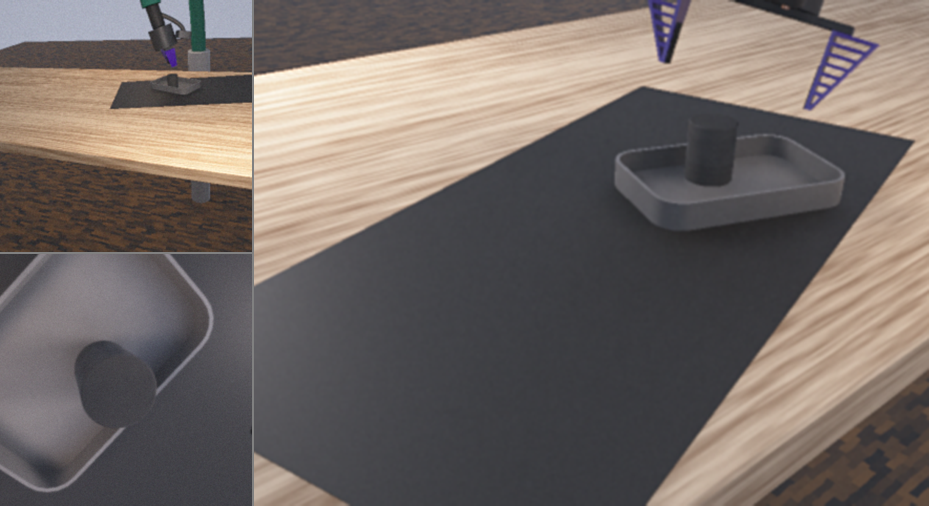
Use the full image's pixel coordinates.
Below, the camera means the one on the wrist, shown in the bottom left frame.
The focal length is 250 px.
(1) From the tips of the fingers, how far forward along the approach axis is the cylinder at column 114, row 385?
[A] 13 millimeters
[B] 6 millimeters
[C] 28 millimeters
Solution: C
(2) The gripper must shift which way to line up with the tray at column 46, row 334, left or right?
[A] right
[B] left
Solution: B
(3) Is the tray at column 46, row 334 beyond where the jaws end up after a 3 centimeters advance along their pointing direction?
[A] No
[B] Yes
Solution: B
